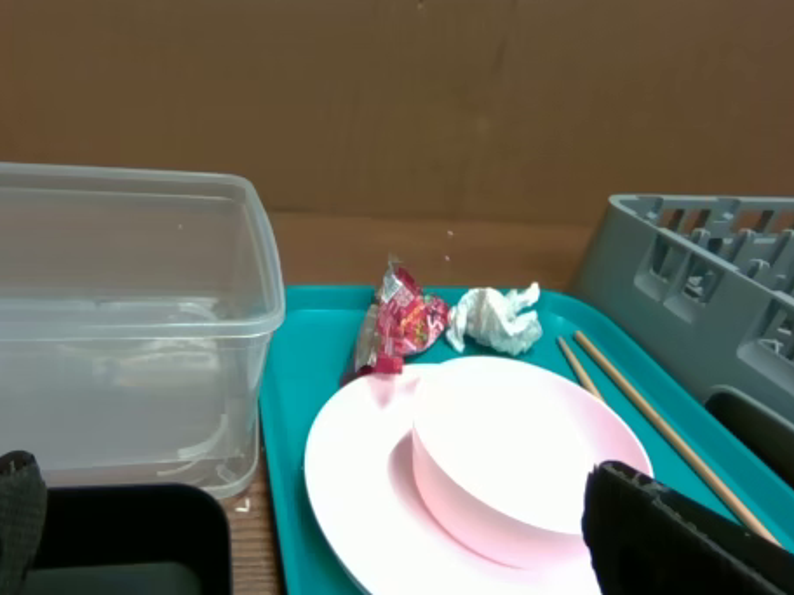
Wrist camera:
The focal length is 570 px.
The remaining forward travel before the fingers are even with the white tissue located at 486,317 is 289mm.
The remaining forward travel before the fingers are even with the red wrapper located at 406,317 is 298mm.
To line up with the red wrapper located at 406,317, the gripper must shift right.
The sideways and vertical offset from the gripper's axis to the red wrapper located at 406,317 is 66mm right and 137mm down.
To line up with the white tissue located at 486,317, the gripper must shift right.
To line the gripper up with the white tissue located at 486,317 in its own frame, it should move 123mm right and 132mm down.
